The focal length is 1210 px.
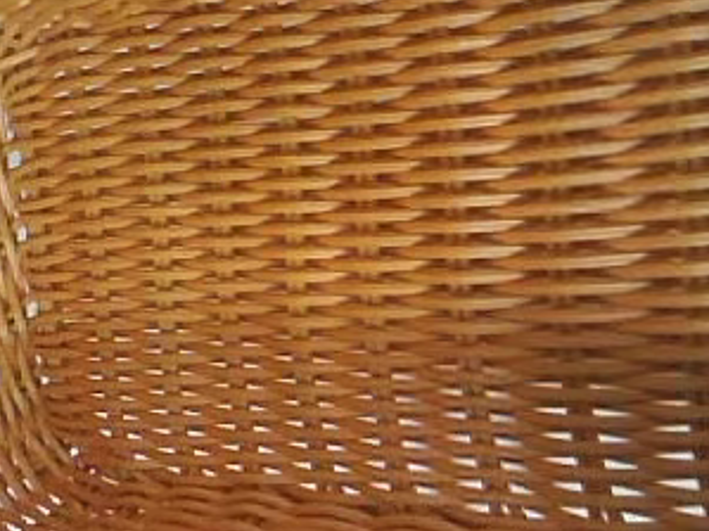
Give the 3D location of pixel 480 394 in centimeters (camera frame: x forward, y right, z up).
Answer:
(27.9, 2.8, -2.9)

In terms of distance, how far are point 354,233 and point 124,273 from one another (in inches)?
3.13

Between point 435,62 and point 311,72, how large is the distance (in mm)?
34

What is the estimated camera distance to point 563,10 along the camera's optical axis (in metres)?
0.263

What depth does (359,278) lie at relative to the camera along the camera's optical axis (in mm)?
296

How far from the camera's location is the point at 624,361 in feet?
0.850

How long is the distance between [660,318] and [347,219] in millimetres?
79

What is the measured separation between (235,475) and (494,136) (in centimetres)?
11.5

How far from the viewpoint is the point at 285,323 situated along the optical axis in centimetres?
30.9

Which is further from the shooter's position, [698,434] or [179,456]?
[179,456]

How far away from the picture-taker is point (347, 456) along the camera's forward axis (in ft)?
0.986

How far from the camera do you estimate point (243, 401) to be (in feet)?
1.047

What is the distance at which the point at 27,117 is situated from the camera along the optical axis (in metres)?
0.357

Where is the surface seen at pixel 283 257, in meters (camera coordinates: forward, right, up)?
(0.308, -0.018, 0.002)

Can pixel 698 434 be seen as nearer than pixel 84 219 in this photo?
Yes

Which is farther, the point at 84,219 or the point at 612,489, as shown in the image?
the point at 84,219

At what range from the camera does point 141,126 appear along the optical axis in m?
0.332

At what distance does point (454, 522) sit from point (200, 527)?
6.6 centimetres

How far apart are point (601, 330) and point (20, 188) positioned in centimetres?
18.0

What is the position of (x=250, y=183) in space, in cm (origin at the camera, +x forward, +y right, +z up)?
(31.2, -2.7, 2.1)

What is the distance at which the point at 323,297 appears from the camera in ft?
0.992
